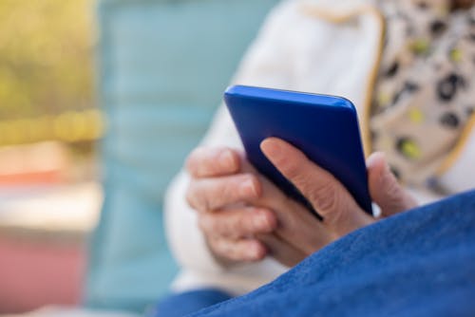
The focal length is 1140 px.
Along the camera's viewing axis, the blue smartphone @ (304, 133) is 62 centimeters out.
